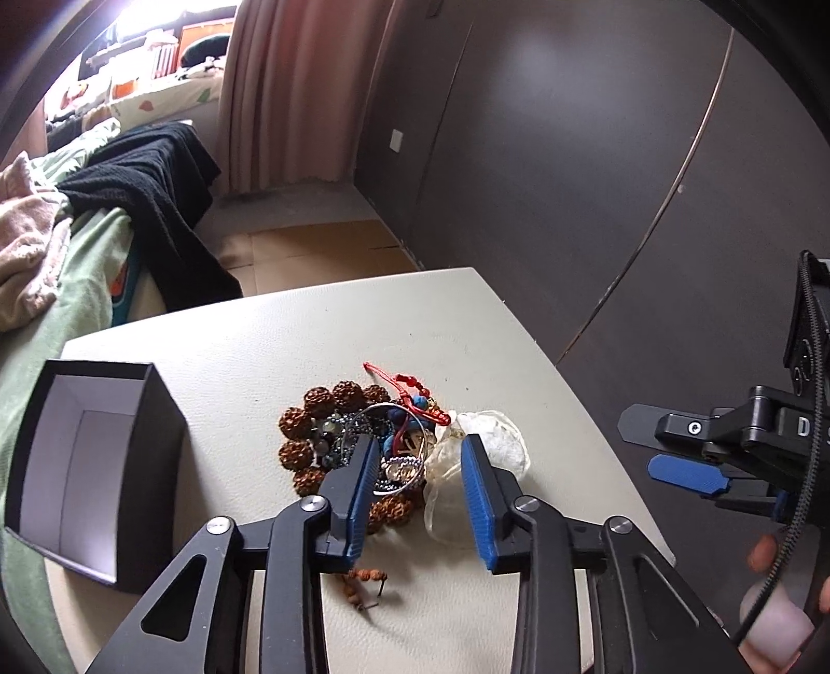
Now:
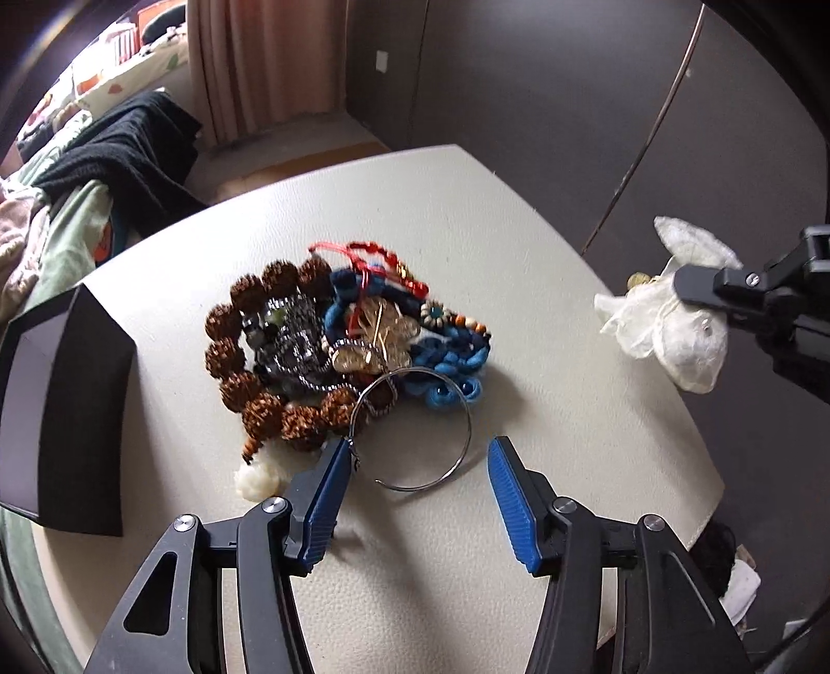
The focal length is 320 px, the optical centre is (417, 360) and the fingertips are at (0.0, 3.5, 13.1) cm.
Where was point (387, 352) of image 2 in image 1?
[426, 468]
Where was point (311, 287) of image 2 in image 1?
[372, 410]
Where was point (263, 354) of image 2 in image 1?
[328, 459]
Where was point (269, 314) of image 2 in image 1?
[326, 424]
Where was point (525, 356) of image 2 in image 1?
[518, 469]
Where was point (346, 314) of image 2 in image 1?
[397, 436]
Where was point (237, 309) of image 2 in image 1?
[310, 416]
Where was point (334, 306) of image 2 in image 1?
[391, 430]
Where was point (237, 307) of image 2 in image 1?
[311, 415]
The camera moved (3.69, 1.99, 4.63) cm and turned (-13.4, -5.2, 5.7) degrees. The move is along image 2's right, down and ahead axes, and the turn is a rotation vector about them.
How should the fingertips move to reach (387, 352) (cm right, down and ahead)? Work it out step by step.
In image 1: (426, 468)
Lens distortion: small
With the camera's turn undone = (426, 468) rotated by (13.4, 5.2, -5.7) degrees = (461, 387)
Shift in x = 461 - 387 = 74 px
Pixels from centre = 461 - 417 = 44 px
Depth = (focal length * move right - pixels from centre * move ahead) / shift = (320 * 3.69 - 44 * 4.63) / 74 = (1180.8 - 203.72) / 74 = 977.08 / 74 = 13.2 cm
Right of the camera = (x - centre x) * depth / focal length = (387 - 417) * 13.2 / 320 = -1.2 cm
Down from the camera = (y - centre y) * depth / focal length = (352 - 360) * 13.2 / 320 = -0.3 cm
Offset = (right, down, depth) - fingertips = (-1.2, -0.3, 13.2) - (0.0, 3.5, 13.1) = (-1.2, -3.8, 0.1) cm
Would the fingertips close on that exact spot? no
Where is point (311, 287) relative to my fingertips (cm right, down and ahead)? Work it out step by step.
In image 1: (372, 410)
Lens distortion: small
With the camera's turn undone = (372, 410) rotated by (13.4, 5.2, -5.7) degrees = (403, 337)
Shift in x = 403 - 311 = 92 px
Pixels from centre = 403 - 417 = -14 px
Depth = (focal length * move right - pixels from centre * move ahead) / shift = (320 * 3.69 - (-14) * 4.63) / 92 = (1180.8 - (-64.82)) / 92 = 1245.62 / 92 = 13.5 cm
Right of the camera ~ -4.7 cm
Down from the camera ~ -3.3 cm
Offset = (right, down, depth) - fingertips = (-4.7, -3.3, 13.5) - (0.0, 3.5, 13.1) = (-4.7, -6.8, 0.4) cm
Would the fingertips close on that exact spot? no
